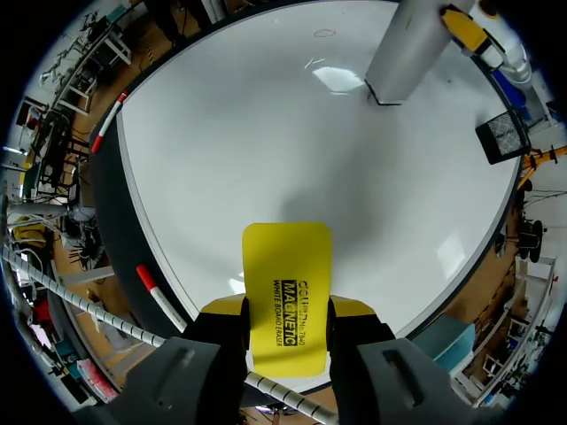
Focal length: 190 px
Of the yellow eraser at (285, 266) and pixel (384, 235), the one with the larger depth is pixel (384, 235).
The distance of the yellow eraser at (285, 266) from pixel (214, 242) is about 12 cm.
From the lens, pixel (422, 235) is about 17 cm away.
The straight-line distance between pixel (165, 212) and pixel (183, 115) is 13 cm.
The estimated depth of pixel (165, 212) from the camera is 19 cm.
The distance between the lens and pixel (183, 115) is 19 cm.
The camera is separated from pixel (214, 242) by 19 cm.
